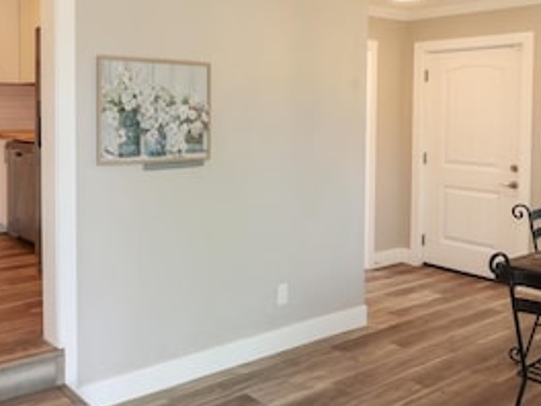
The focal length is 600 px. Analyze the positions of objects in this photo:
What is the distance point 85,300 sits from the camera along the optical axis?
2977 mm

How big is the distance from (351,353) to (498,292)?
6.87 ft

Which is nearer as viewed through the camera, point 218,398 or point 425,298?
point 218,398

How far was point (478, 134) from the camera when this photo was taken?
5.86 meters

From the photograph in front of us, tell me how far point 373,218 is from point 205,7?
3463mm

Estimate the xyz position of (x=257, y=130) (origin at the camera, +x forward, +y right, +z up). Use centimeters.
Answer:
(364, -10, 45)

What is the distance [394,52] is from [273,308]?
334cm

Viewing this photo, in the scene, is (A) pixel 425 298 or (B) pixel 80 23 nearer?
(B) pixel 80 23

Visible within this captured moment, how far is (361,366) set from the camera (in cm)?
388

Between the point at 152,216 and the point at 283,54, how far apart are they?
1346 millimetres

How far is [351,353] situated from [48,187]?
7.36 ft

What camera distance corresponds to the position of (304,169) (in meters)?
3.96

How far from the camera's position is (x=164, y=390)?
3363 mm

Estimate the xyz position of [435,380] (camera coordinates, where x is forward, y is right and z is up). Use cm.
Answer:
(376, 92, -101)

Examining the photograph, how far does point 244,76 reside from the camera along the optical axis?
3.52 meters

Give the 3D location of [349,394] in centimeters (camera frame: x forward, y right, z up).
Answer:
(351, 40, -104)

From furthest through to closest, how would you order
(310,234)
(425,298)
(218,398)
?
(425,298) → (310,234) → (218,398)

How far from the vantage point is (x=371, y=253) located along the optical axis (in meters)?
6.22

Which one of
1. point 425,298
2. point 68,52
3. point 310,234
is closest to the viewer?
point 68,52

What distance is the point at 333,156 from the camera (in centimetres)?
416

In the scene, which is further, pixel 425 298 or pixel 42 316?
pixel 425 298

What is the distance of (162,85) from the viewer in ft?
10.2

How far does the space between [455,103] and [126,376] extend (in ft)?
13.8
